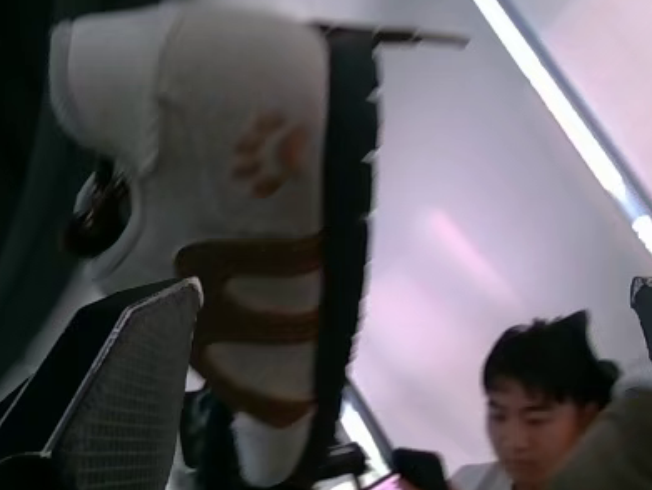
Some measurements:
distance from camera to the person seen at (537, 412) (centimetres)? about 86.8 cm
What's the depth to the spot at pixel (569, 379) (centimetres)? about 87.1 cm
Give me the depth of the spot at pixel (72, 415). Answer in centimetres. about 6.7 cm
Estimate depth: the spot at pixel (544, 395). Answer in centimetres. about 86.9 cm
Calculate the distance from the person seen at (537, 412) to the spot at pixel (294, 464). Answer in centimetres. about 71.1 cm
I want to know how far the spot at pixel (294, 464) is from the camera. Answer in centimetres. about 24.1 cm
Of the spot at pixel (137, 449) and the spot at pixel (541, 442), which has the smaller depth? the spot at pixel (137, 449)
what is distance of the spot at pixel (591, 389) to the camera
Answer in centimetres. about 87.6 cm
